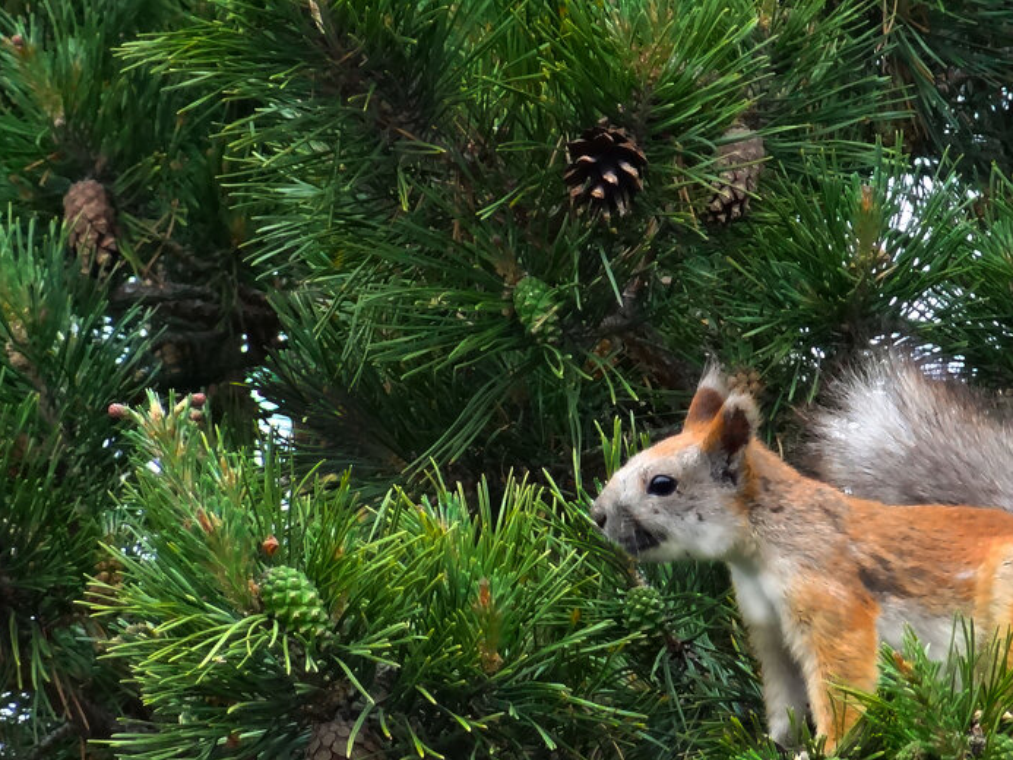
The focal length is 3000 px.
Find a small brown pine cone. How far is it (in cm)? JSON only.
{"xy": [89, 225], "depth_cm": 128.3}
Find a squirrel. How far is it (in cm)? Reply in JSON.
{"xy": [888, 535], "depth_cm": 119.6}
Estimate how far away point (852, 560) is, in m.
1.183
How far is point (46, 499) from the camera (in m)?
1.112
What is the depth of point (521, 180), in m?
1.129
